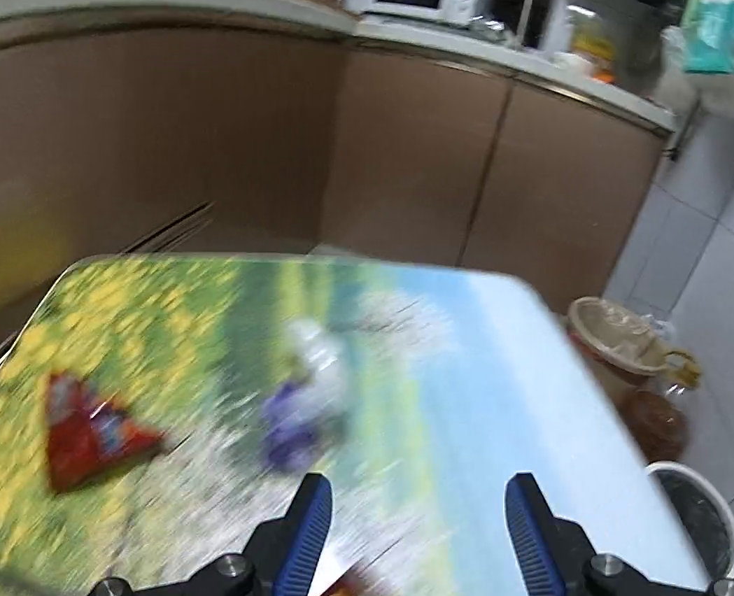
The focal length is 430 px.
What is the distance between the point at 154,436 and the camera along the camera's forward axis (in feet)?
0.809

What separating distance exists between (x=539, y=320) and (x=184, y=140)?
564 mm

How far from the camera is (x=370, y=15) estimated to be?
1.436 metres

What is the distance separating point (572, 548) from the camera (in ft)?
0.235

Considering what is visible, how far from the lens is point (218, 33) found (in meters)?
0.551

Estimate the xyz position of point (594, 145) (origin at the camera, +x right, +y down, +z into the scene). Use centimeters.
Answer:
(58.4, -43.5, 98.8)

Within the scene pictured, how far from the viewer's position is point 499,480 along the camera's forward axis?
27.2 centimetres

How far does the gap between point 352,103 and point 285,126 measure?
1.035ft

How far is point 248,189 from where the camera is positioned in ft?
2.767

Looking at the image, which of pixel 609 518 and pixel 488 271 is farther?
pixel 488 271

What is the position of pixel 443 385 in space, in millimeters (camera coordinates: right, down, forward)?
(64, 73, 350)

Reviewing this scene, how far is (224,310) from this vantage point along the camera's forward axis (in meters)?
0.398

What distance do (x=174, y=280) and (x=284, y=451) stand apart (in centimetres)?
26.6

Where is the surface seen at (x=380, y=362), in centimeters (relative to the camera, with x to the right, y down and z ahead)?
(1.1, 5.5, 36.4)

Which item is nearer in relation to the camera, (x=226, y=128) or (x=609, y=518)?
(x=609, y=518)

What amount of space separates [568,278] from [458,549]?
1.132m

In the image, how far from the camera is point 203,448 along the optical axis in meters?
0.264

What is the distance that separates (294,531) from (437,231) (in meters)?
1.212

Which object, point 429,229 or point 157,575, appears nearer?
point 157,575

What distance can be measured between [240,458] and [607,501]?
0.889 ft

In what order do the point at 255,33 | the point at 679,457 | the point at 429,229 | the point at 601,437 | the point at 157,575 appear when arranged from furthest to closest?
the point at 429,229 > the point at 679,457 > the point at 255,33 > the point at 601,437 > the point at 157,575

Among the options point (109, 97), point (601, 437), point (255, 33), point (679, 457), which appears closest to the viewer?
point (601, 437)

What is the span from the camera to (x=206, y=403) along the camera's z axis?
29.7 centimetres
